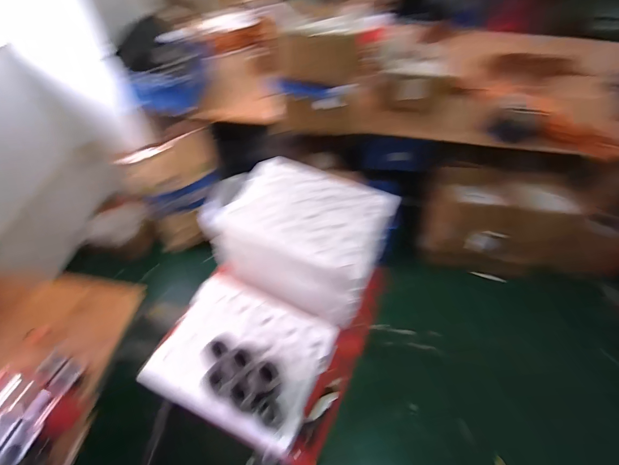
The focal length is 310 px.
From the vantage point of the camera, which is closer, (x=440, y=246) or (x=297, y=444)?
(x=297, y=444)

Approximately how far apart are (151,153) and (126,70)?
1.121 ft

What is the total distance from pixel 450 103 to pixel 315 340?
1.198m

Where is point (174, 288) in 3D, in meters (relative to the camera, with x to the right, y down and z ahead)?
(-0.780, 0.324, 1.778)

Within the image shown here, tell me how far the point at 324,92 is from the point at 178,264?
3.975 ft

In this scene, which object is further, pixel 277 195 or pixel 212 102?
pixel 212 102

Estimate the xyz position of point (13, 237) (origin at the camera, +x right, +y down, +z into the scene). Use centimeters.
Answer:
(-142.2, 2.5, 147.6)

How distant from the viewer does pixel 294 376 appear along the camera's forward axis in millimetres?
731

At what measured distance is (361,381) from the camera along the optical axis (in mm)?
1430

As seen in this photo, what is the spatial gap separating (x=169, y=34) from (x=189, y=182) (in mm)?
690

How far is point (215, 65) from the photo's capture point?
1401 mm

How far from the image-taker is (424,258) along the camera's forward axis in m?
2.025

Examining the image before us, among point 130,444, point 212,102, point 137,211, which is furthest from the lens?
point 137,211

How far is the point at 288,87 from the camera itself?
1305mm

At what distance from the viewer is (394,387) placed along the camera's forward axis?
1.409m

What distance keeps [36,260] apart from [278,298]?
1.493 metres

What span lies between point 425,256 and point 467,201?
19.88 inches

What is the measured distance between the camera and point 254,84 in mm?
1404

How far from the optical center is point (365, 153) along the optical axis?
176.8 centimetres

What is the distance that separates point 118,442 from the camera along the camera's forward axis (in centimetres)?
110.7

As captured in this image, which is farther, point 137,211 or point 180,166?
point 137,211

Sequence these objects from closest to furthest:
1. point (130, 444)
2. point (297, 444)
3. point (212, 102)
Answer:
1. point (297, 444)
2. point (130, 444)
3. point (212, 102)

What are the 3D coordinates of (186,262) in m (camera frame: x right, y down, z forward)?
(-0.704, 0.174, 1.780)
